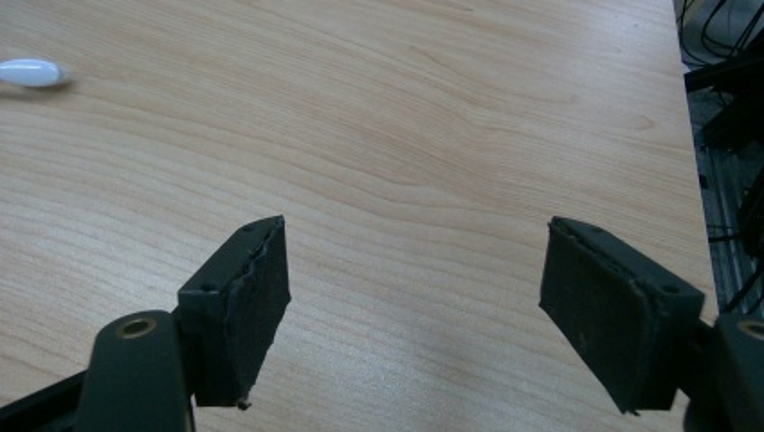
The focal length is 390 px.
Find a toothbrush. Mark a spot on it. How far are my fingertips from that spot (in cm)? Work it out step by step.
Where the fingertips would meet: pixel (412, 238), depth ≈ 11.2 cm
Toothbrush: pixel (31, 72), depth ≈ 17.7 cm
Forward = object depth - fingertip depth = 17.7 - 11.2 = 6.5 cm
Right of the fingertips ≈ -16.8 cm
Down from the fingertips ≈ -7.2 cm
Distance = √(forward² + right² + down²) = √(6.5² + (-16.8)² + (-7.2)²) = 19.4 cm
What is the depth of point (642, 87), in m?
0.227
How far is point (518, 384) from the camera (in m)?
0.132
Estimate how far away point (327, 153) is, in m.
0.178
